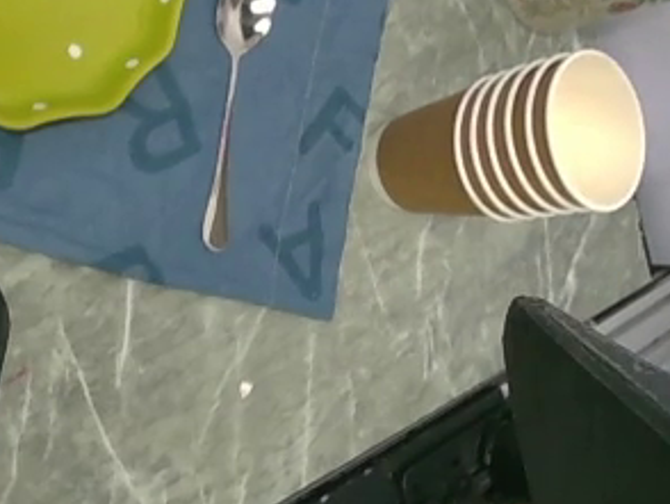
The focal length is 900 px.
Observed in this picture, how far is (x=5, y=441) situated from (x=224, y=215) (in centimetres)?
17.0

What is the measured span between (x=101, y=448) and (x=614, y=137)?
12.96 inches

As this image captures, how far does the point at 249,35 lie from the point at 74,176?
13.7 centimetres

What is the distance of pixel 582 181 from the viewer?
497 mm

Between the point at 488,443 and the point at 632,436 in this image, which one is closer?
the point at 632,436

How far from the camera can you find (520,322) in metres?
0.146

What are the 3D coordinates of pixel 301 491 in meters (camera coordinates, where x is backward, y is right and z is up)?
(-0.550, -0.021, -0.145)

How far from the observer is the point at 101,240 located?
0.464 meters

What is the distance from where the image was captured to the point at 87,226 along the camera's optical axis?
458 mm

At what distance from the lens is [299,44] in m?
0.550

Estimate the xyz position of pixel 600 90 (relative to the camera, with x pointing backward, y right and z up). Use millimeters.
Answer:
(-503, 148, 91)

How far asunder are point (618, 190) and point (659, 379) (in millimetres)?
419

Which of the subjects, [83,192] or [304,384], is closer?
[83,192]

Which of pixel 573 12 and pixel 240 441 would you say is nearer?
pixel 240 441

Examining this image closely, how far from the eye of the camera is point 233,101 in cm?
51.9

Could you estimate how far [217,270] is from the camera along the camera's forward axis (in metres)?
0.510

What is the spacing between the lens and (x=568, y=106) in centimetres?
49.1

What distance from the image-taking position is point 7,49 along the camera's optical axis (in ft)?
1.402

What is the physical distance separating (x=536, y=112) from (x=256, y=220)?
0.171 m

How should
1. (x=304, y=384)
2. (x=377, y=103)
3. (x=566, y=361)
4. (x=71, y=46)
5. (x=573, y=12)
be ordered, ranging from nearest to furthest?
1. (x=566, y=361)
2. (x=71, y=46)
3. (x=304, y=384)
4. (x=377, y=103)
5. (x=573, y=12)

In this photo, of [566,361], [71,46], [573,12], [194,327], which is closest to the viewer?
[566,361]

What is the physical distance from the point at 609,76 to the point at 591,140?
37mm

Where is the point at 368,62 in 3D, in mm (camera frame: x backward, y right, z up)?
(-587, 21, 125)
